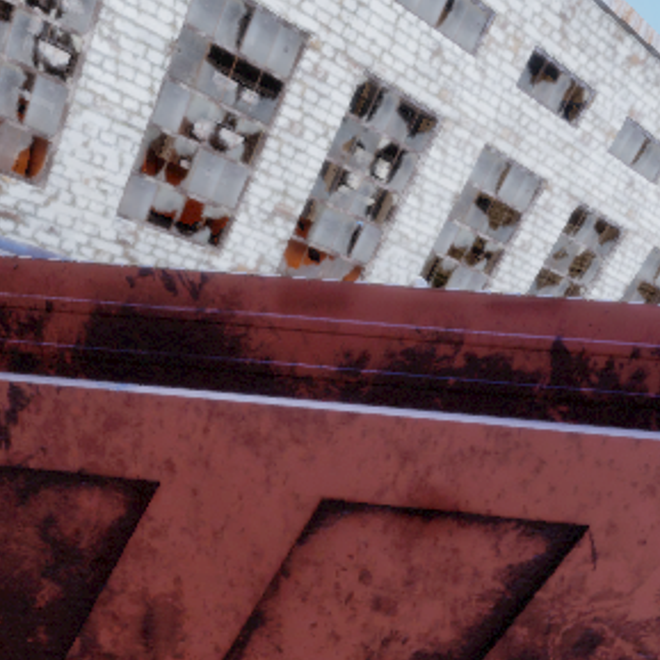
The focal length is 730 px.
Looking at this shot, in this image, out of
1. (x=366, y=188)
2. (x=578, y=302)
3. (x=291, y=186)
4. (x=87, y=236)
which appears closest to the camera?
(x=578, y=302)

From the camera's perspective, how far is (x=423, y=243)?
21.5m

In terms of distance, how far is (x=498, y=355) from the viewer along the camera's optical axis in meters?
4.94

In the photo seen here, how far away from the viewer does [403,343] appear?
492cm

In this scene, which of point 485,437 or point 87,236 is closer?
point 485,437

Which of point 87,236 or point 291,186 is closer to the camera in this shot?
point 87,236

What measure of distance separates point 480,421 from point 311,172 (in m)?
17.3

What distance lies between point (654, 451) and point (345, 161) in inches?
1536

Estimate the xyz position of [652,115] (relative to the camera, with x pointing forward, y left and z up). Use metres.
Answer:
(24.26, -9.27, 6.04)

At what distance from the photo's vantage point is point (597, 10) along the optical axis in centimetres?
2153

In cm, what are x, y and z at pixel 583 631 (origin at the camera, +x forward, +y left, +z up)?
(198, -68, -83)

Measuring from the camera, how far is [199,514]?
1.92 m

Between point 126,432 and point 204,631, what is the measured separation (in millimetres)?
633

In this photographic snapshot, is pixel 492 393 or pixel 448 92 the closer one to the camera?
pixel 492 393

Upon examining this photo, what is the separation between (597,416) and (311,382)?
1.87 metres

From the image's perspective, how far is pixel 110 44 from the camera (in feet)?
49.8

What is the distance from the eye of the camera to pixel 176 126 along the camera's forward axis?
34549mm

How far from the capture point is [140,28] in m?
15.4

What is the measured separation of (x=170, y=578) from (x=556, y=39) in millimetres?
21671

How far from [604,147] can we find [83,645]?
24.1 m

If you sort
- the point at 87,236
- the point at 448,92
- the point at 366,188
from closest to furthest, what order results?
1. the point at 87,236
2. the point at 448,92
3. the point at 366,188

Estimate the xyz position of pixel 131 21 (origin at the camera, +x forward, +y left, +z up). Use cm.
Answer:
(1525, 404, 598)

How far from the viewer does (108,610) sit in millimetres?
1975
